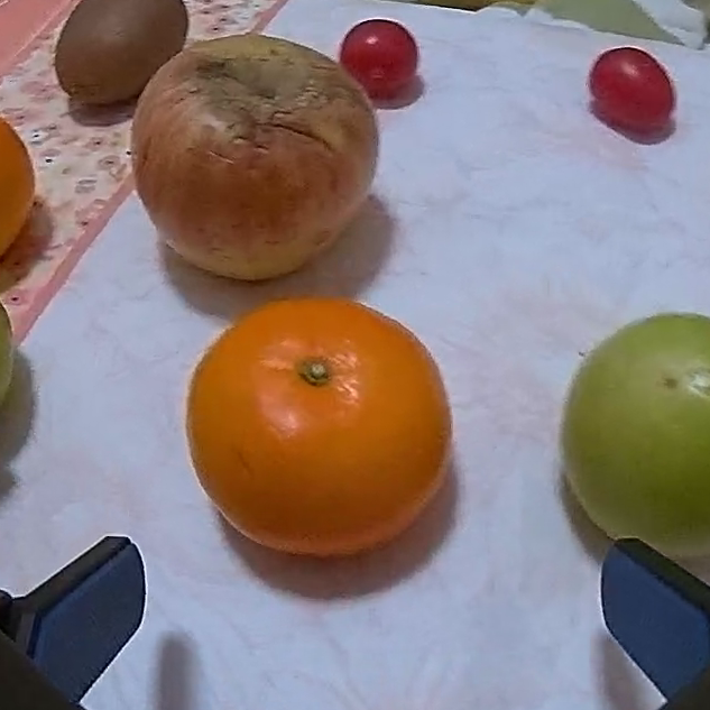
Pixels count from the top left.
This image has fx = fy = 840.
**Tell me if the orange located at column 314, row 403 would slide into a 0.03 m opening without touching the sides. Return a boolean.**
false

